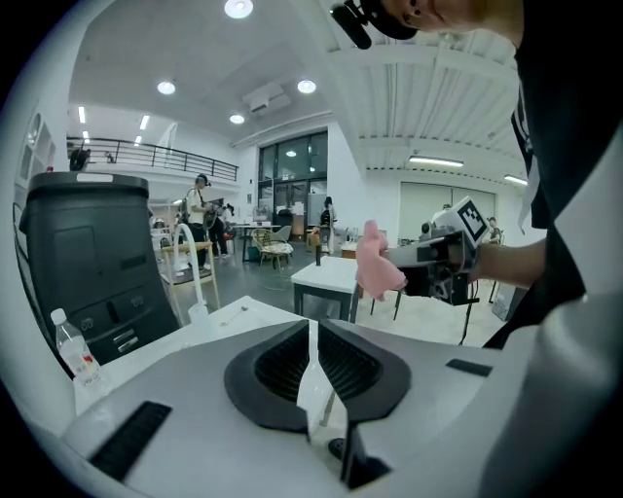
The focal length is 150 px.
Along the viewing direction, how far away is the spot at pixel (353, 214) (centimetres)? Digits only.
498.8
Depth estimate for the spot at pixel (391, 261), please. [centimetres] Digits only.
17.5
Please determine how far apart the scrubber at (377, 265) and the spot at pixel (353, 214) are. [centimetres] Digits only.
511.4
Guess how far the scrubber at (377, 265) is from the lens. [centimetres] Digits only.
17.1
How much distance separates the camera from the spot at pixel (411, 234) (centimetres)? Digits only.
459.7
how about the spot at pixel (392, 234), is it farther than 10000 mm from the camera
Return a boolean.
false
